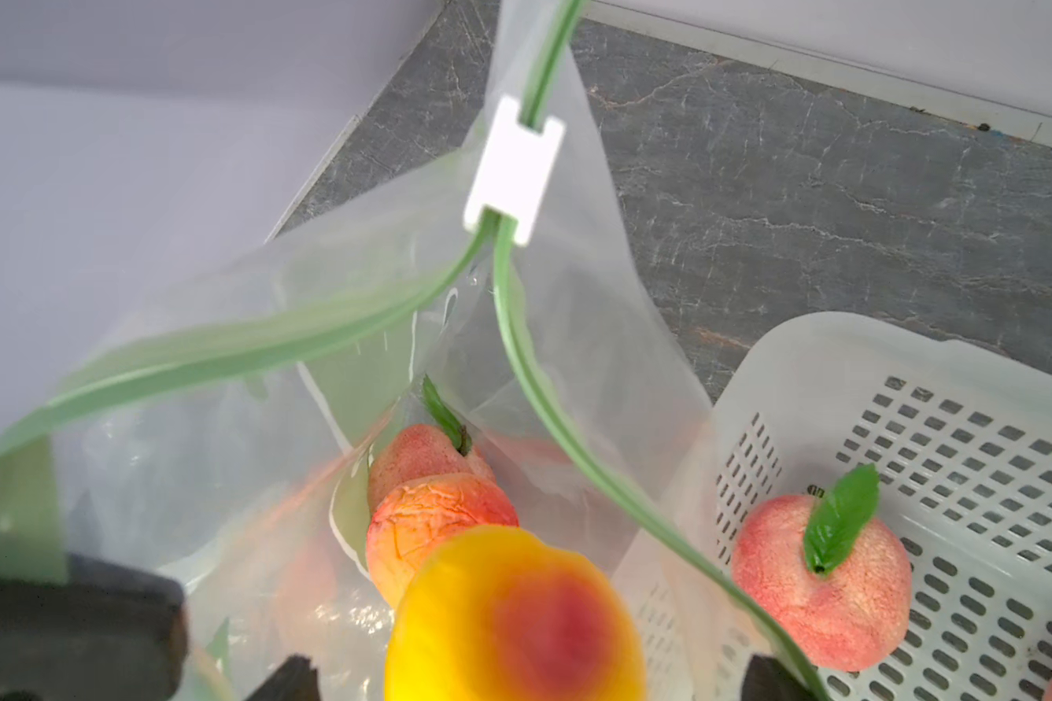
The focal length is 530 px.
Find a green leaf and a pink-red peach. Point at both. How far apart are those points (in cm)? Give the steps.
Green leaf: at (844, 511), depth ≈ 22.9 cm
Pink-red peach: at (844, 613), depth ≈ 21.7 cm
Gap in the image plane ≈ 3.7 cm
Depth gap = 22.9 - 21.7 = 1.2 cm
Distance = √(gap in the image plane² + depth gap²) = √(3.7² + 1.2²) = 3.9 cm
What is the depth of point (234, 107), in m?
0.50
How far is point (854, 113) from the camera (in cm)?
36.2
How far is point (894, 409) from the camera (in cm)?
23.2
